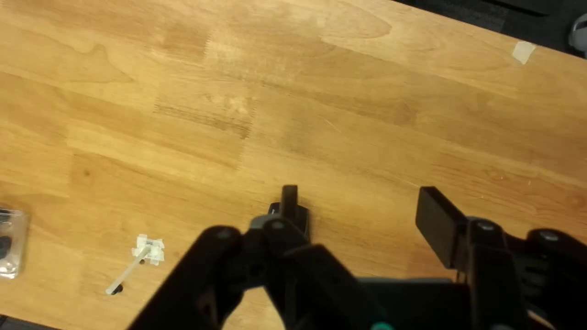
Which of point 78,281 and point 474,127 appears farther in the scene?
point 78,281

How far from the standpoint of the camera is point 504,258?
9.6 centimetres

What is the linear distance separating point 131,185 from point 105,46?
19.2cm

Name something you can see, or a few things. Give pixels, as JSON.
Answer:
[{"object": "black computer mouse", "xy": [303, 217]}]

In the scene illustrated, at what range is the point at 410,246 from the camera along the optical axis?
491mm

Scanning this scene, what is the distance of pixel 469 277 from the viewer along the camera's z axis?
9.1 cm

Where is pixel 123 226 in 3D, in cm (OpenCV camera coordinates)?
(-25.5, 8.9, 50.1)

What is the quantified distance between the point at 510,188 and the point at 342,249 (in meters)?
0.250

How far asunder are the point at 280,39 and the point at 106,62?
0.237 metres

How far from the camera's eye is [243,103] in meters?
0.459

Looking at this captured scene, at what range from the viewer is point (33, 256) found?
51.5cm

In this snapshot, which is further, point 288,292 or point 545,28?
point 545,28

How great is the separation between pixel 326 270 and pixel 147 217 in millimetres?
467

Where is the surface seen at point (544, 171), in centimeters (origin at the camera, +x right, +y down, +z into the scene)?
(34.4, 0.6, 46.4)

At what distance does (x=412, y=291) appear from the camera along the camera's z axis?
92 millimetres

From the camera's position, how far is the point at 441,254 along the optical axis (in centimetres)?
14.0

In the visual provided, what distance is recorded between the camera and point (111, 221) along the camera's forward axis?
0.500 m

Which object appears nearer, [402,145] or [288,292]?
[288,292]
